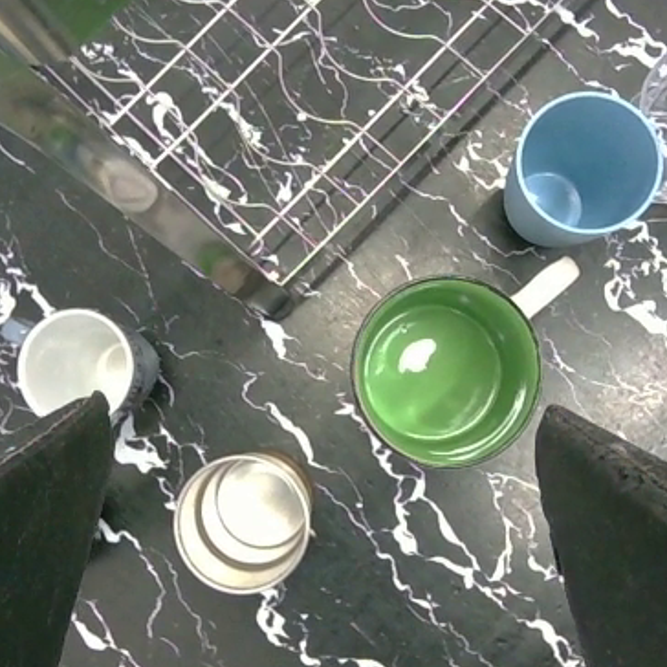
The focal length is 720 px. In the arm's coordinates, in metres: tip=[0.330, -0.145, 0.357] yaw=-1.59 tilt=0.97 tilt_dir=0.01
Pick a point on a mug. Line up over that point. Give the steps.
Mug: pixel (444, 367)
Going straight down, the gripper lands at: (344, 402)
Offset right in the image ≈ 0.063 m
Offset up in the image ≈ 0.022 m
Image right, in the arm's axes = (cos(yaw), sin(yaw)) = (cos(-1.59), sin(-1.59)) = (-0.019, -1.000)
Image up, in the arm's axes = (-sin(yaw), cos(yaw)) = (1.000, -0.019)
Move = offset right * image right + offset up * image up = 0.063 * (-0.019, -1.000) + 0.022 * (1.000, -0.019) = (0.021, -0.063) m
Target = tip + move = (0.330, -0.145) + (0.021, -0.063) = (0.351, -0.208) m
Length of the move = sqrt(0.021^2 + (-0.063)^2) = 0.066 m
Lined up to begin with (within 0.02 m)? 0.066 >= 0.02, so no
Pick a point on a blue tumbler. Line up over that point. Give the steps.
Blue tumbler: pixel (587, 165)
Going straight down, the gripper lands at: (344, 402)
Offset right in the image ≈ 0.152 m
Offset up in the image ≈ 0.149 m
Image right, in the arm's axes = (cos(yaw), sin(yaw)) = (cos(-1.59), sin(-1.59)) = (-0.019, -1.000)
Image up, in the arm's axes = (-sin(yaw), cos(yaw)) = (1.000, -0.019)
Move = offset right * image right + offset up * image up = 0.152 * (-0.019, -1.000) + 0.149 * (1.000, -0.019) = (0.146, -0.155) m
Target = tip + move = (0.330, -0.145) + (0.146, -0.155) = (0.476, -0.300) m
Length of the move = sqrt(0.146^2 + (-0.155)^2) = 0.213 m
Lined up to begin with (within 0.02 m)? 0.213 >= 0.02, so no
